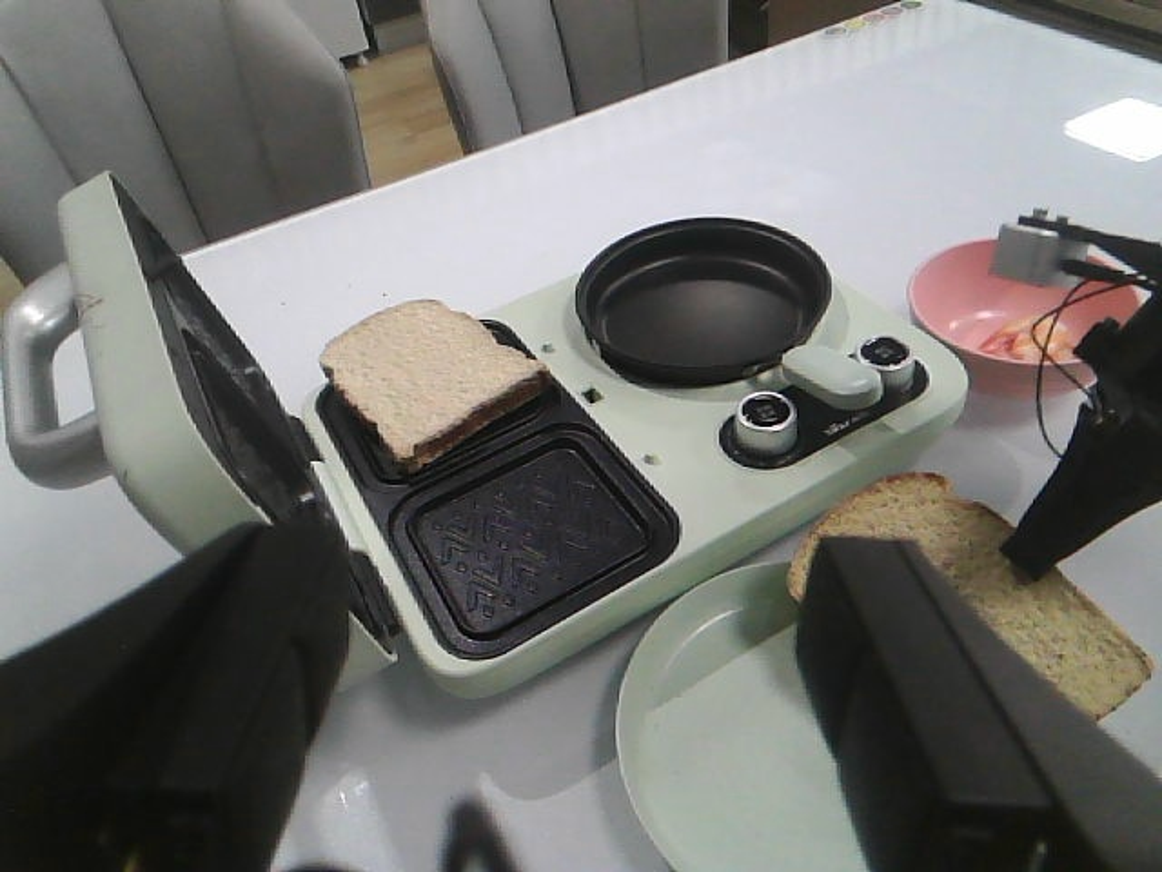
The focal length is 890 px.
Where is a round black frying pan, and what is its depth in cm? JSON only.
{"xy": [696, 300], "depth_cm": 61.3}
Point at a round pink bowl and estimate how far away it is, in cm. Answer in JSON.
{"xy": [963, 304], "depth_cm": 62.1}
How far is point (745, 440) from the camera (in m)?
0.484
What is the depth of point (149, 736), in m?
0.077
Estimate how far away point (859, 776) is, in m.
0.091
